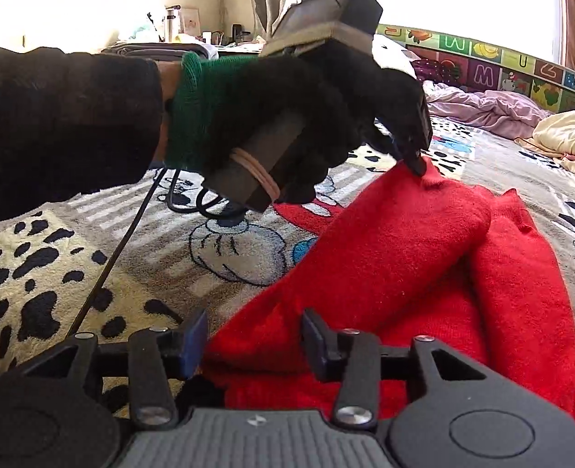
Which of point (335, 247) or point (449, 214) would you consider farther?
point (449, 214)

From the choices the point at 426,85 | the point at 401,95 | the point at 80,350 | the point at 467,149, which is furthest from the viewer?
the point at 426,85

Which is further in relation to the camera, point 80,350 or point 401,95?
point 401,95

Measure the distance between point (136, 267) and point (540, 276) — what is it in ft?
0.919

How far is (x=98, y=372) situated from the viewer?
0.072 metres

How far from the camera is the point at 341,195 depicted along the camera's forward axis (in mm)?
337

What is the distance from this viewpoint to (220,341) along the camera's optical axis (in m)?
0.145

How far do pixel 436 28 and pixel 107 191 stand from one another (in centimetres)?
184.8

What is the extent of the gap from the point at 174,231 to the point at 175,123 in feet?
0.292

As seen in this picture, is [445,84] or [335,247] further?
[445,84]

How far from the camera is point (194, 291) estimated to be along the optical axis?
191 millimetres

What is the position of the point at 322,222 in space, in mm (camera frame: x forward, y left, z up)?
(278, -28, 9)

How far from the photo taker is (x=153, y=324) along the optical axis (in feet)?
0.543

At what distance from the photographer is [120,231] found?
241 millimetres

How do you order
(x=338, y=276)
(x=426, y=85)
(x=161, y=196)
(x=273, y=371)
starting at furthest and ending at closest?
(x=426, y=85)
(x=161, y=196)
(x=338, y=276)
(x=273, y=371)

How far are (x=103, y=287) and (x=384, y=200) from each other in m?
0.197

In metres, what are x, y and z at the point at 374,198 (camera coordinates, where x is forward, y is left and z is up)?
(0.238, -0.063, 0.026)

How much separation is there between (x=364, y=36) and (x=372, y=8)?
0.032 m

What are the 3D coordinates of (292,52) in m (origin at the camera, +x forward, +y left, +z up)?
(0.210, -0.006, 0.123)

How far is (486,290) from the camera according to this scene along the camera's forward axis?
18.3cm

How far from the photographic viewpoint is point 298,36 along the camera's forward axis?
8.43 inches

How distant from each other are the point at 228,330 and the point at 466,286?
0.154m

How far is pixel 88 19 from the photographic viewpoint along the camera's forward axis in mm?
1300
